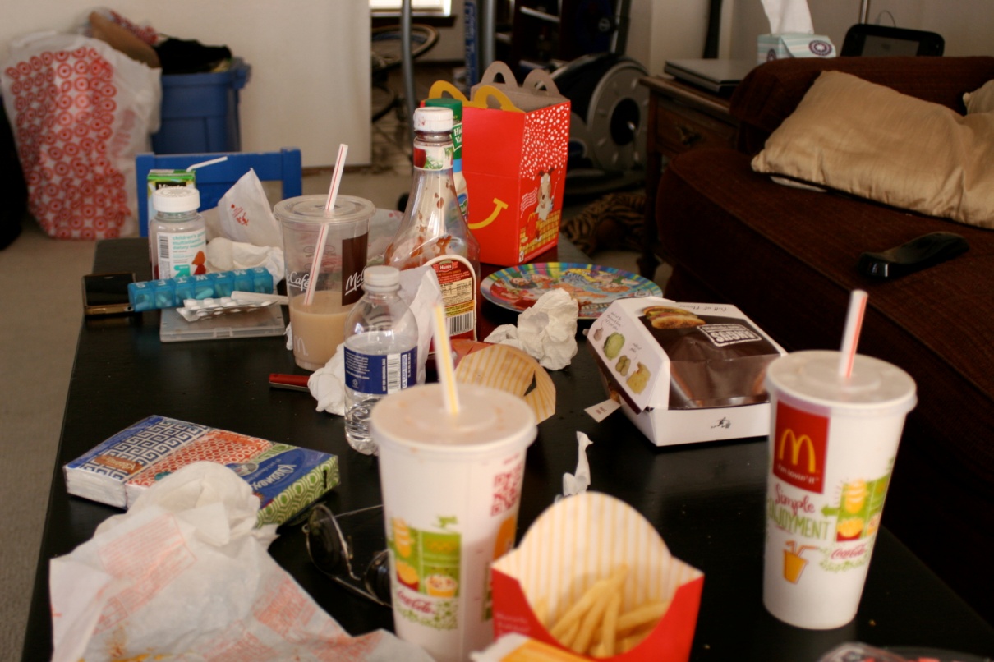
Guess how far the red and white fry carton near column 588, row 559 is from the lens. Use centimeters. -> 74.5 centimeters or so.
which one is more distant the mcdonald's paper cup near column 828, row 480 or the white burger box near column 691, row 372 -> The white burger box, it's more distant.
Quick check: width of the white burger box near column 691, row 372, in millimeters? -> Best guess: 138 millimeters.
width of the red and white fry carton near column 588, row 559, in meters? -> My estimate is 0.108 meters.
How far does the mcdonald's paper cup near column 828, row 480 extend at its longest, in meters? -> It measures roughly 0.151 meters.
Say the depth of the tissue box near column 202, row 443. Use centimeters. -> Somewhere near 97.4 centimeters.
